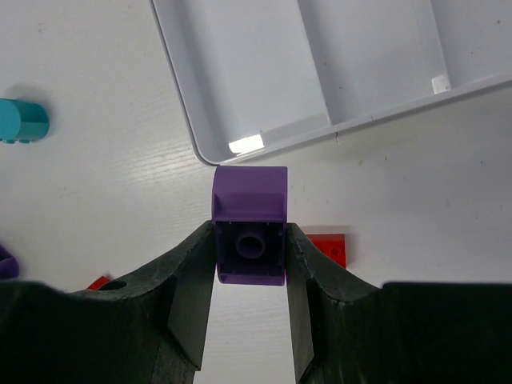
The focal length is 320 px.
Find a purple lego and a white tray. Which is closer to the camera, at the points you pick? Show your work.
Purple lego: pixel (250, 198), depth ~ 13.2 cm
White tray: pixel (274, 75), depth ~ 26.1 cm
Comparison: 13.2 < 26.1
Closer to the camera: purple lego
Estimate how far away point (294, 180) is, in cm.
27.6
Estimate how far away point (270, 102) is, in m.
0.27
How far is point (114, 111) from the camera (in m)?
0.31
